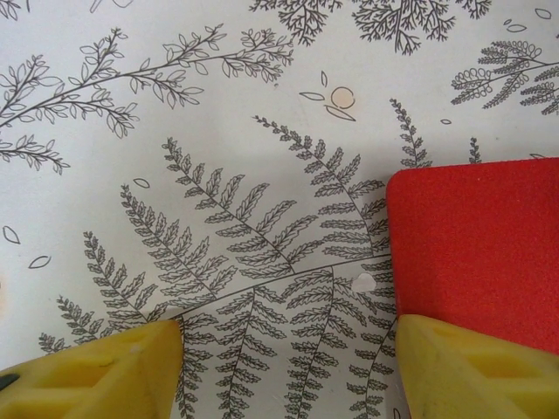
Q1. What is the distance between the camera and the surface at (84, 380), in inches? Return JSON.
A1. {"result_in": 3}

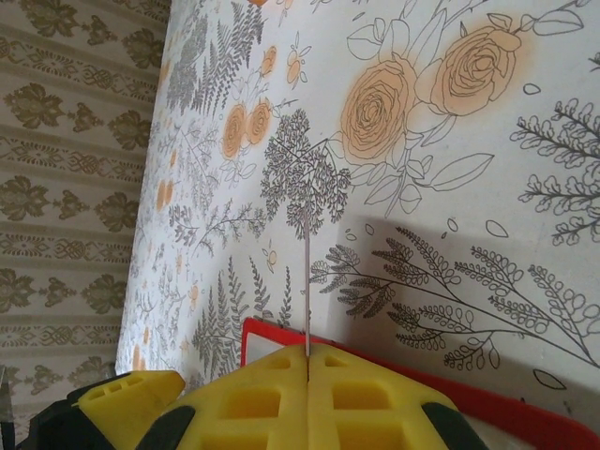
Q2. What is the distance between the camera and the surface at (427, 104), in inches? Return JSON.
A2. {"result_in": 5}

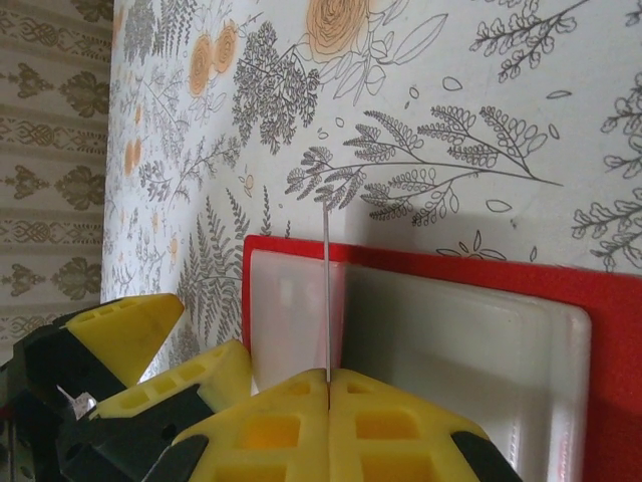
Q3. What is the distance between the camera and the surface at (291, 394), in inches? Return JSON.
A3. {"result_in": 3}

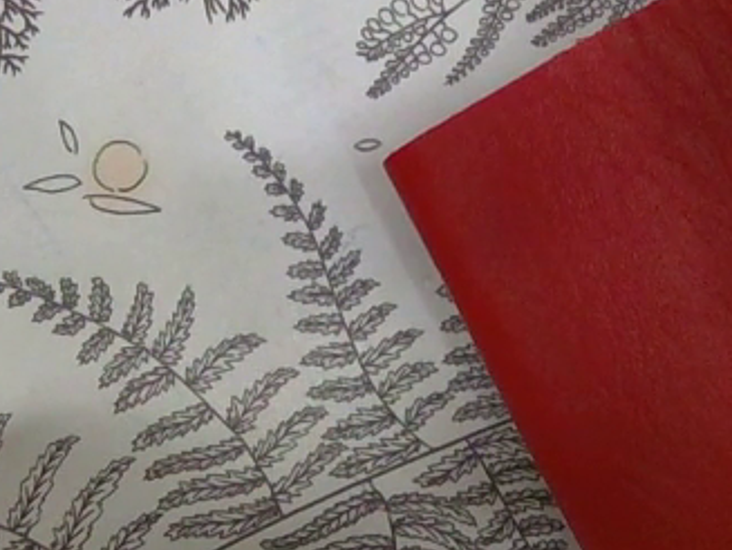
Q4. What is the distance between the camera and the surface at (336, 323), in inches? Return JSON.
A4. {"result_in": 4}

